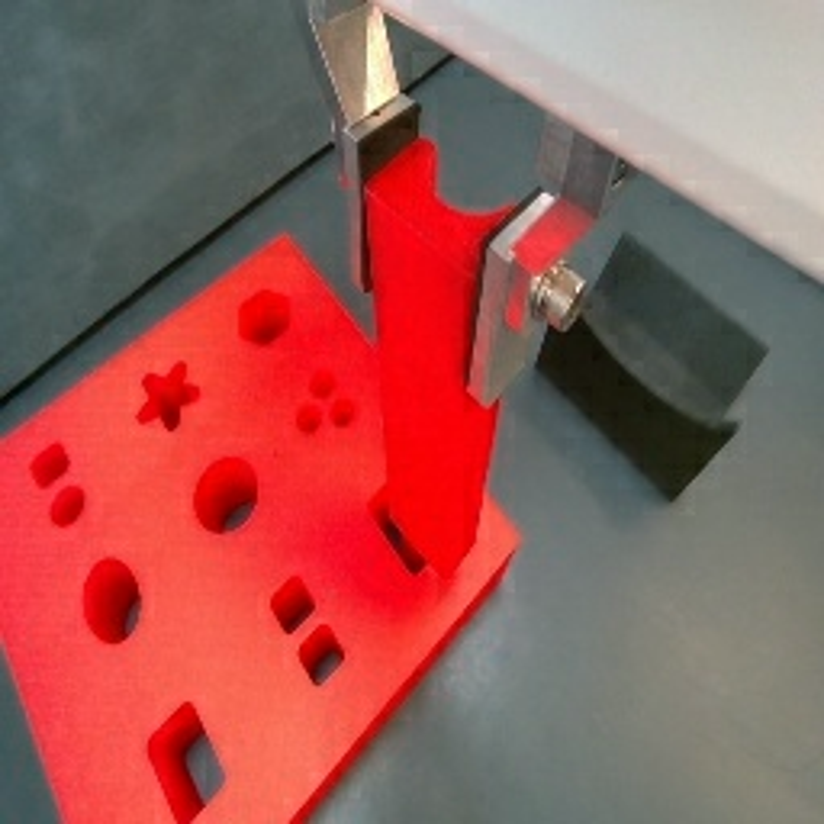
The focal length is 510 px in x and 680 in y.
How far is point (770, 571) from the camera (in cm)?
32.0
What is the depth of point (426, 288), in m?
0.133
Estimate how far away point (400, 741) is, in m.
0.277
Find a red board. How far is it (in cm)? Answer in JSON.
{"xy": [133, 490], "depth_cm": 27.7}
